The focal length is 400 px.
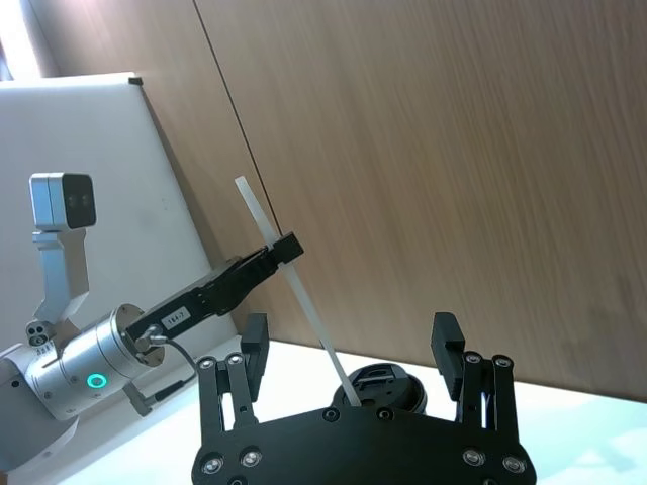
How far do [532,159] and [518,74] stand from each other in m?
0.076

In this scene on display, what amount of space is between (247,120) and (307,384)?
17.16 inches

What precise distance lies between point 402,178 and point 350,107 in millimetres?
109

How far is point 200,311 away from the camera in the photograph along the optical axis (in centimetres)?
27.9

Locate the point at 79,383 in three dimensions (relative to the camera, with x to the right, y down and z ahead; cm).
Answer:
(-18.2, 10.5, 29.1)

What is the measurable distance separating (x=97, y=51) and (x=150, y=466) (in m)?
0.936

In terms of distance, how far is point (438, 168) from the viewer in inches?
17.06

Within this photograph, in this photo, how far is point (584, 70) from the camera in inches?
12.11

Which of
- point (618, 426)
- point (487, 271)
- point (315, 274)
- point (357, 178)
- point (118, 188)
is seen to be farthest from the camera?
point (118, 188)

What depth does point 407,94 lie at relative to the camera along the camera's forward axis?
1.395ft

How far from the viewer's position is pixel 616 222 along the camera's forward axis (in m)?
0.332

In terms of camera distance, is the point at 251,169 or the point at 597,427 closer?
the point at 597,427

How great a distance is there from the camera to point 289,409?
585 millimetres

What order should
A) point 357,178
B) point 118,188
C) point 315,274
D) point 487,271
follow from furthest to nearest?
point 118,188 → point 315,274 → point 357,178 → point 487,271

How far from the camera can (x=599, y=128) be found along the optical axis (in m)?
0.315

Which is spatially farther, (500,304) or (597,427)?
(500,304)

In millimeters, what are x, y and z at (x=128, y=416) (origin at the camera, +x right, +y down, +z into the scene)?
(-361, 321, 723)

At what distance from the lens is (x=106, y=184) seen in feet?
2.601

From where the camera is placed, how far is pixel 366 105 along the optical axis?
470 mm

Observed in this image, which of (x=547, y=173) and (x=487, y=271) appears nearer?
(x=547, y=173)

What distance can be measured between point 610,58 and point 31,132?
85.2cm

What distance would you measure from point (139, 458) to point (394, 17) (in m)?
0.675

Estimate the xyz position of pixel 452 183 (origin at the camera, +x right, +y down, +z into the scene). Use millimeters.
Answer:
(137, -64, 428)
